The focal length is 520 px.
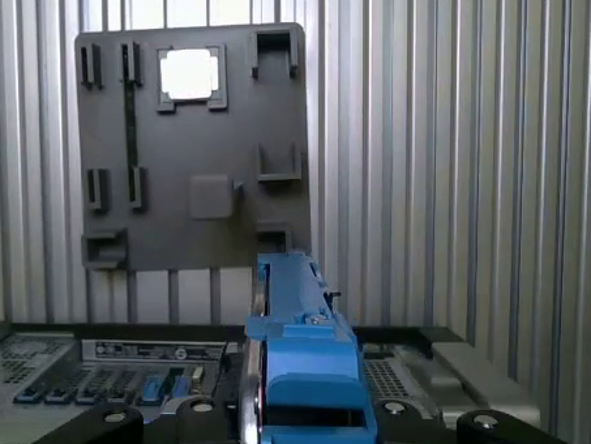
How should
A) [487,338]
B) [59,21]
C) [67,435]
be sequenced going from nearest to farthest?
[67,435], [59,21], [487,338]

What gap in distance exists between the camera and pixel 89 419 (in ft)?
0.335

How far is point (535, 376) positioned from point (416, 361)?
153mm

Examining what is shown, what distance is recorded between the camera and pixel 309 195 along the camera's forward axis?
473mm

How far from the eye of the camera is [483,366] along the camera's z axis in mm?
381

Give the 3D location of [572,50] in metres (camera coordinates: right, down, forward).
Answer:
(0.248, -0.154, 0.484)

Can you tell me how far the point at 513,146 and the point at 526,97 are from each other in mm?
46

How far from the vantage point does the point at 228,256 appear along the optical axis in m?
0.466

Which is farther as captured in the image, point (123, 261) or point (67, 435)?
point (123, 261)

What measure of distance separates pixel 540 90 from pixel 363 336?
272mm

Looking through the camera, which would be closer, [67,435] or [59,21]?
[67,435]

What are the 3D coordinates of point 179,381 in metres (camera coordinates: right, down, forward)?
(-0.080, 0.111, 0.353)

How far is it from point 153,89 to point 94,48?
0.195 ft

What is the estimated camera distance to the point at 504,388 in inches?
13.56

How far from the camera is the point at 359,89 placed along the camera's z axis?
1.544ft

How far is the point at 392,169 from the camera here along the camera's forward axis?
1.562 ft

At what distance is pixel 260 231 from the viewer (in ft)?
1.423

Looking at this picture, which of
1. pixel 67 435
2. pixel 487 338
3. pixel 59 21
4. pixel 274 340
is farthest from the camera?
pixel 487 338

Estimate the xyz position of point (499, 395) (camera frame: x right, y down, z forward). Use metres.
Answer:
(0.126, 0.108, 0.334)

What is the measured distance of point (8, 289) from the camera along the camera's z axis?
0.457 m

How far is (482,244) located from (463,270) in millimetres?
29

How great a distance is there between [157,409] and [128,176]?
0.214 metres
